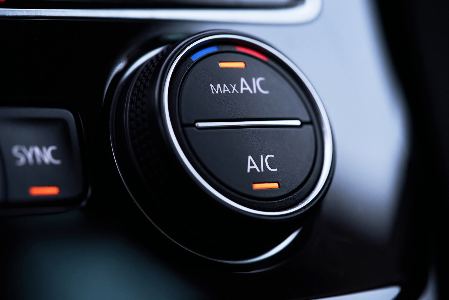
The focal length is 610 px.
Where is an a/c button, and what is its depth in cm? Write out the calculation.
Pixel: (256, 158)
Endpoints: (194, 152), (312, 163)
Size in pixels = sqrt((312 - 194)^2 + (163 - 152)^2) = 119 px
Real size ≈ 2.5 cm
Depth = focal length * real size / size in pixels = 610 * 2.5 / 119 = 12.8 cm
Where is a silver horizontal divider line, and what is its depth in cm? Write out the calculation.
Pixel: (248, 123)
Endpoints: (195, 124), (300, 122)
Size in pixels = sqrt((300 - 195)^2 + (124 - 122)^2) = 105 px
Real size ≈ 2.3 cm
Depth = focal length * real size / size in pixels = 610 * 2.3 / 105 = 13.4 cm
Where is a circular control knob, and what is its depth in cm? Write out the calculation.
Pixel: (223, 145)
Endpoints: (156, 50), (288, 244)
Size in pixels = sqrt((288 - 156)^2 + (244 - 50)^2) = 235 px
Real size ≈ 5.0 cm
Depth = focal length * real size / size in pixels = 610 * 5.0 / 235 = 13.0 cm
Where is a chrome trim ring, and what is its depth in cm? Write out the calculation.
Pixel: (209, 187)
Endpoints: (170, 68), (322, 186)
Size in pixels = sqrt((322 - 170)^2 + (186 - 68)^2) = 192 px
Real size ≈ 4.2 cm
Depth = focal length * real size / size in pixels = 610 * 4.2 / 192 = 13.3 cm
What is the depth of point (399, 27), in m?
0.173
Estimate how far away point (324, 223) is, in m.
0.148
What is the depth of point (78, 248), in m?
0.126
